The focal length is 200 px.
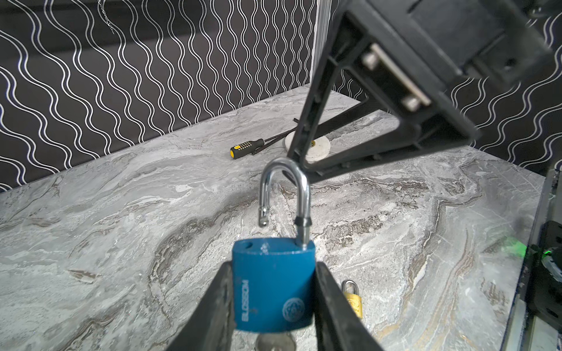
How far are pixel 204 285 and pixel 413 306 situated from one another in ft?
0.952

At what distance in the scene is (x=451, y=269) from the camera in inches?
11.78

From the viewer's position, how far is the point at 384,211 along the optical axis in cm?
37.5

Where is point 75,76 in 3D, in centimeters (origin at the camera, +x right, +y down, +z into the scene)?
(-44.2, -18.0, 43.2)

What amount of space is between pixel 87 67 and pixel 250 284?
596 millimetres

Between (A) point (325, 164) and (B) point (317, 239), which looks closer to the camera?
(A) point (325, 164)

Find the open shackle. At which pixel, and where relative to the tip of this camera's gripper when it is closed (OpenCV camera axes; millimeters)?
(303,196), offset (14, -36, 1)

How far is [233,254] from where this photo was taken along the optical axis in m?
0.087

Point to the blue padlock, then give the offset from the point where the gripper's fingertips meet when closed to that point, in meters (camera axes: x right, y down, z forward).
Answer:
[274,292], offset (0.000, -0.001, -0.013)

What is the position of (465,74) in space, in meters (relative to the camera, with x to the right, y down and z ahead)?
(0.074, -0.032, 0.076)

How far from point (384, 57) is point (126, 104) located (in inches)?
24.55

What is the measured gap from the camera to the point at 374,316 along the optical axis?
0.842ft

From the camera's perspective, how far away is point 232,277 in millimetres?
86

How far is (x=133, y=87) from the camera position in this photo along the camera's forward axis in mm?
504

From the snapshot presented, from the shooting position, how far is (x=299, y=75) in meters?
0.837

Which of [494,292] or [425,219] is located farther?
[425,219]

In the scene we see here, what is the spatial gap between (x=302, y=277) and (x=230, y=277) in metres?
0.032

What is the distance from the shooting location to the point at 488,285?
28.3 centimetres

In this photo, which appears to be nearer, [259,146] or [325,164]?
[325,164]
